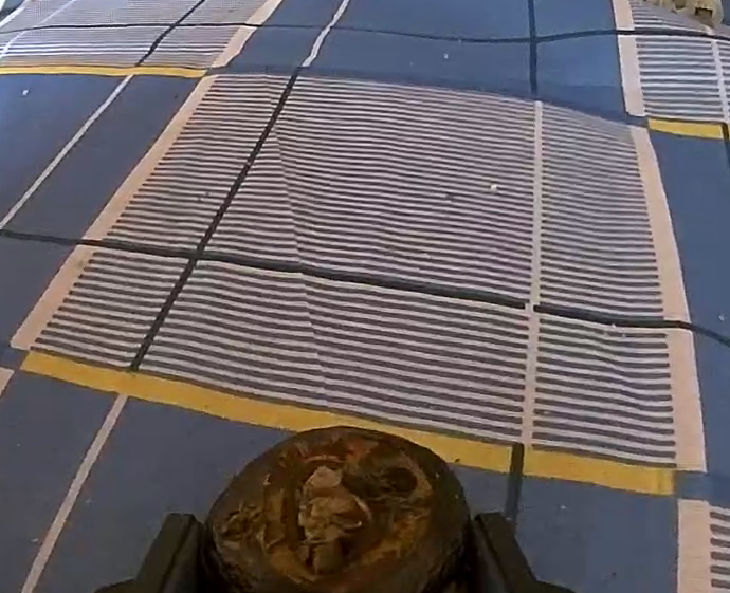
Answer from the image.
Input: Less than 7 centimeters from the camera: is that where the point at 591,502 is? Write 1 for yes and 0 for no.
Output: 0
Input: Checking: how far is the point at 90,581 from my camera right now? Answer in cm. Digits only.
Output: 11.5
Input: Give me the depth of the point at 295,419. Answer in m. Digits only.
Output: 0.145
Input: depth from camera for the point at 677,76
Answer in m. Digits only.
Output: 0.236
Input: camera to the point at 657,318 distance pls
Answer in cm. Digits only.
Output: 16.5
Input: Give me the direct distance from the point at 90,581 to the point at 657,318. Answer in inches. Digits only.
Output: 6.1
